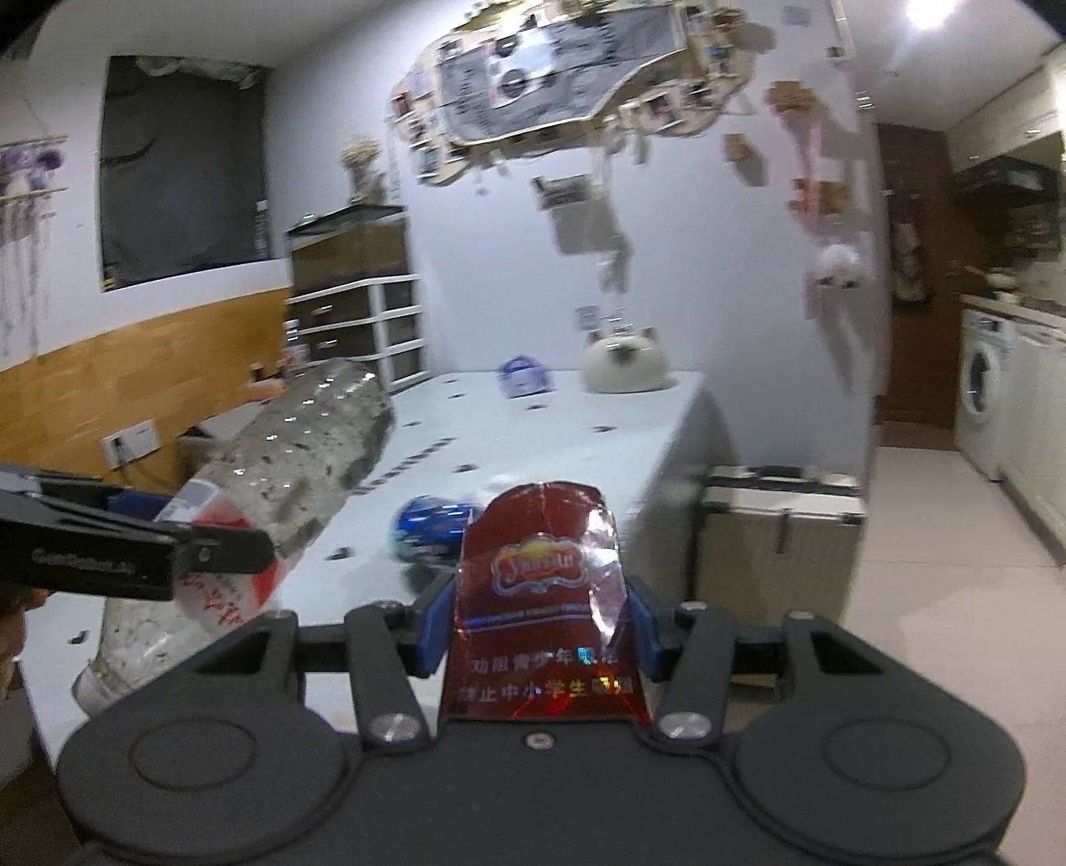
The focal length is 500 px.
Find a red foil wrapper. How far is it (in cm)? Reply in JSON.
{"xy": [543, 600], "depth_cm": 11.7}
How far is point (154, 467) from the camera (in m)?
1.065
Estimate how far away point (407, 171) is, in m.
1.165
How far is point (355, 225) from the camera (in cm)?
107.1
